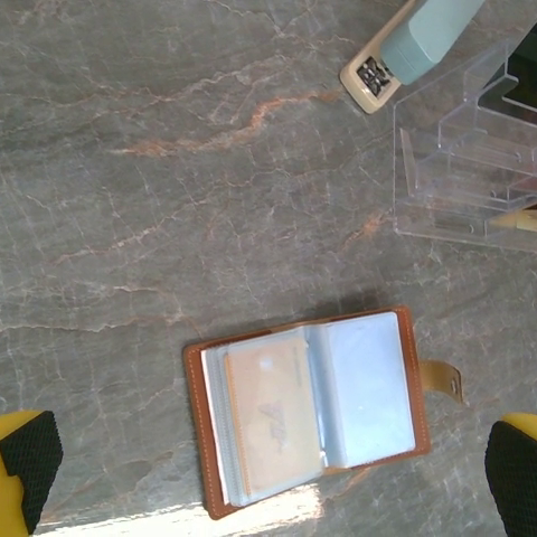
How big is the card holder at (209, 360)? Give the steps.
Actual size: about 17.2 cm
Edges: (197, 433), (460, 378)
Size in the image = sqrt((460 - 197)^2 + (433 - 378)^2) = 269 px
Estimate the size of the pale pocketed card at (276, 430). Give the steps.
Actual size: about 8.7 cm
Edges: (264, 342), (284, 482)
Size in the image = sqrt((284 - 264)^2 + (482 - 342)^2) = 141 px
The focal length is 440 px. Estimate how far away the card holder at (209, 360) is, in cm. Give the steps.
Depth = focal length * actual size / size in the image = 440 * 17.2 / 269 = 28.1 cm
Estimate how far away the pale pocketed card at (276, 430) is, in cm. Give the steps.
Depth = focal length * actual size / size in the image = 440 * 8.7 / 141 = 27.1 cm
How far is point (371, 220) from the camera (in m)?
0.329
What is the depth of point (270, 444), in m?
0.268
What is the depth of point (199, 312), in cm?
26.9
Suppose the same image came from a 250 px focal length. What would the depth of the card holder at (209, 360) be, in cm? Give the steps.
Depth = focal length * actual size / size in the image = 250 * 17.2 / 269 = 16.0 cm
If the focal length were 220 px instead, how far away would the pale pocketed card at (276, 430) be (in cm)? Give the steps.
Depth = focal length * actual size / size in the image = 220 * 8.7 / 141 = 13.6 cm
